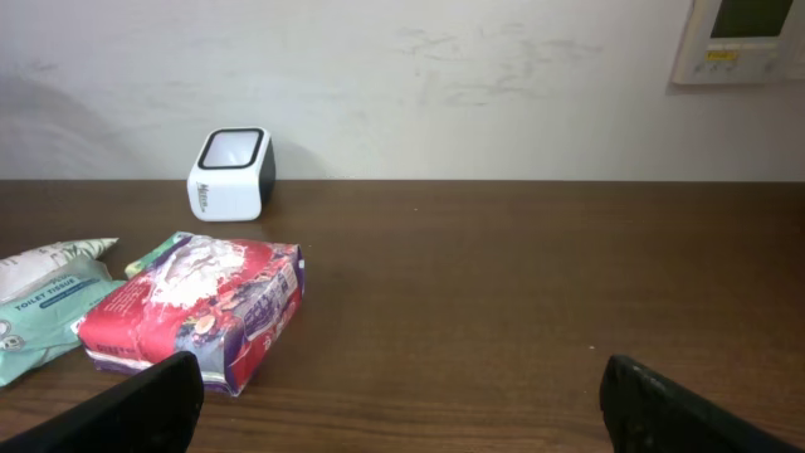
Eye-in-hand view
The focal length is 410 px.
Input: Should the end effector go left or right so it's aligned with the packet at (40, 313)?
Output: left
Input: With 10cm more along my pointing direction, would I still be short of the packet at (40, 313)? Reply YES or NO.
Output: YES
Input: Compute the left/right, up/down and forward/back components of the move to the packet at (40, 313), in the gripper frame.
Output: left by 27.9cm, down by 12.2cm, forward by 18.3cm
